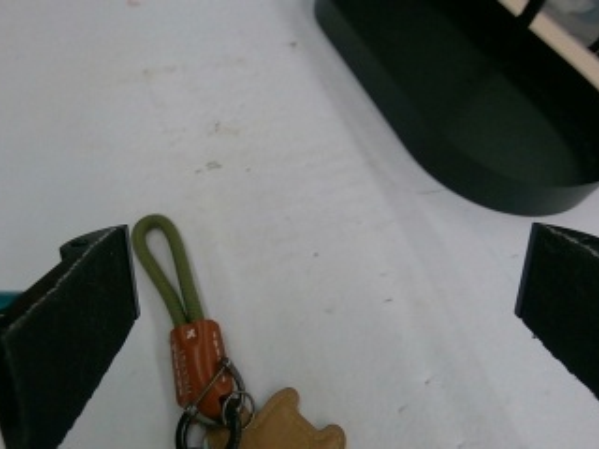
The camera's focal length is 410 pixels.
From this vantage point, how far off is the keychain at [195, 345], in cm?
About 16.8 cm.
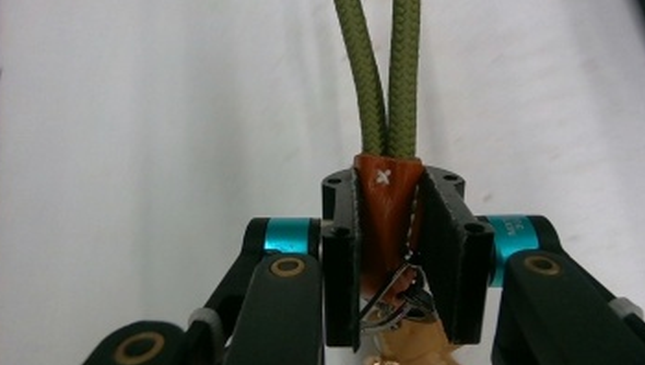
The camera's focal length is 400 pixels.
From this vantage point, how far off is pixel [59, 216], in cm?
About 17.4 cm.
